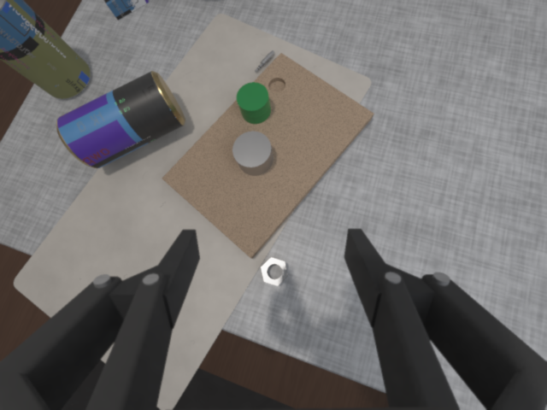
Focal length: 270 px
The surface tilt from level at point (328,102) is 0 deg.
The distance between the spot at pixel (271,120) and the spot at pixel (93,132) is 19.3 centimeters.
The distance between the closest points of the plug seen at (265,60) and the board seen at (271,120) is 1.1 centimeters.
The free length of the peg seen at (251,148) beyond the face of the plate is 2.7 centimeters.
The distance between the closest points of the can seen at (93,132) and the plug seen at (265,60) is 10.7 centimeters.
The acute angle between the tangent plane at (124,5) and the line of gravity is 0 deg.
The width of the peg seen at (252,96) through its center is 3.6 centimeters.
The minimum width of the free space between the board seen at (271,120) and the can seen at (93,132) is 2.5 centimeters.
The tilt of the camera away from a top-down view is 15 deg.
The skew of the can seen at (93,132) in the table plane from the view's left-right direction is 27 deg.
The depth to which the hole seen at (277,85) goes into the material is 0.7 centimeters.
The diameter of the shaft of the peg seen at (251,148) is 4.2 centimeters.
